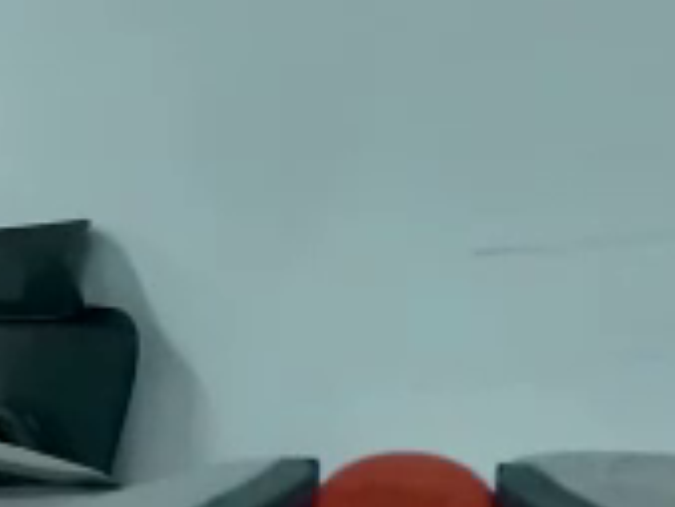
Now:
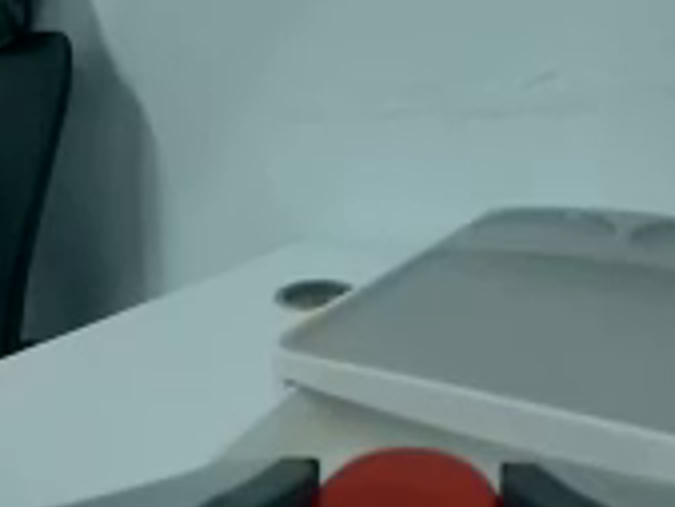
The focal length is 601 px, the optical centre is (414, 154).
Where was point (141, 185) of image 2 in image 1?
[194, 434]
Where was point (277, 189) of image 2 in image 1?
[324, 438]
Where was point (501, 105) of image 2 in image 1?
[498, 373]
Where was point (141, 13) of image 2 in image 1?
[191, 295]
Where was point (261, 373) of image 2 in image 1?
out of view
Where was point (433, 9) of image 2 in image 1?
[443, 307]
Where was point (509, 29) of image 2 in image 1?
[499, 321]
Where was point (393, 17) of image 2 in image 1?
[413, 313]
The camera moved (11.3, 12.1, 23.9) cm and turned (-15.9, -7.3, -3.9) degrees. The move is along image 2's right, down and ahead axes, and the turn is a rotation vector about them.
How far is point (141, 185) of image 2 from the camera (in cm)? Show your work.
Match in image 1: (194, 434)
Lens distortion: too large to triangulate
Depth by eye ≈ 75.9 cm
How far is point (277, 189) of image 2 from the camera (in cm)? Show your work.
Match in image 1: (324, 438)
Lens distortion: too large to triangulate
Depth by eye ≈ 65.2 cm
